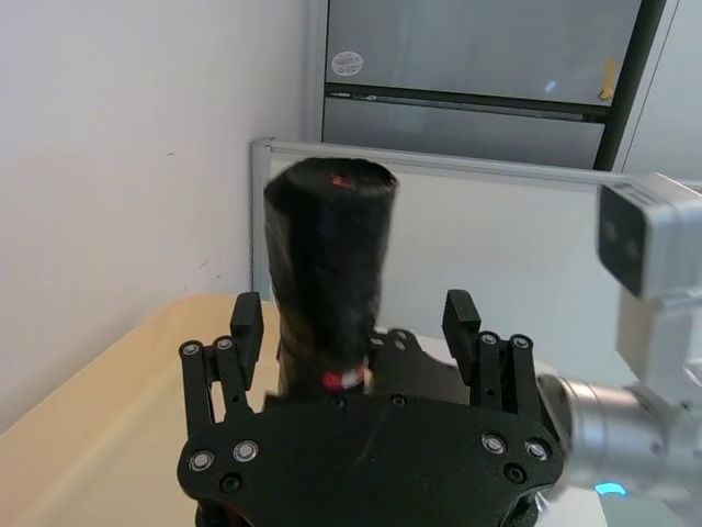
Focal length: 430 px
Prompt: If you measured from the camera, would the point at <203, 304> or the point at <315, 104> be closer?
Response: the point at <203, 304>

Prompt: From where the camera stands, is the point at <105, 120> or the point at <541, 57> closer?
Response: the point at <105, 120>

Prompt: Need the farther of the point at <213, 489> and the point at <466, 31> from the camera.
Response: the point at <466, 31>

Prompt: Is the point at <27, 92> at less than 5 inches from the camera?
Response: no

